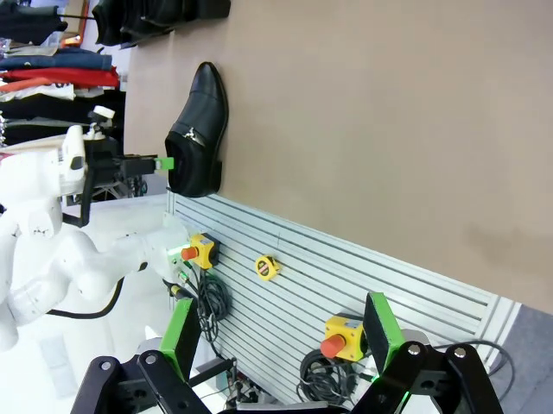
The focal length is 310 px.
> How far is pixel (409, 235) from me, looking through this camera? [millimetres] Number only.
387
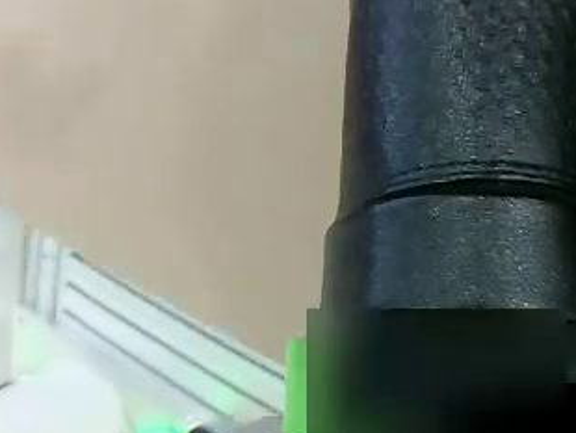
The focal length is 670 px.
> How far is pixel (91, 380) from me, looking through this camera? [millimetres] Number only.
582
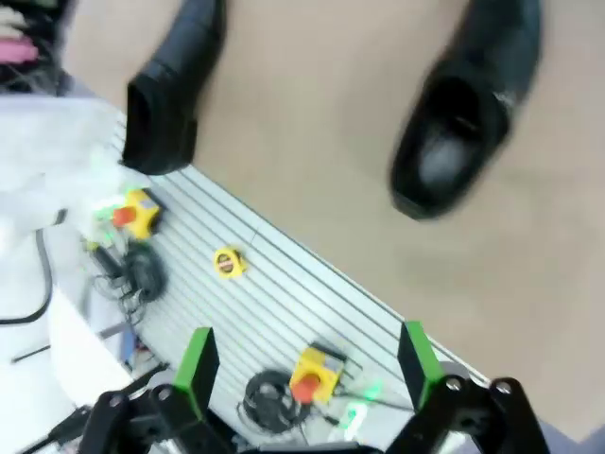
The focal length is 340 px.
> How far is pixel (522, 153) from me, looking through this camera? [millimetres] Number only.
275
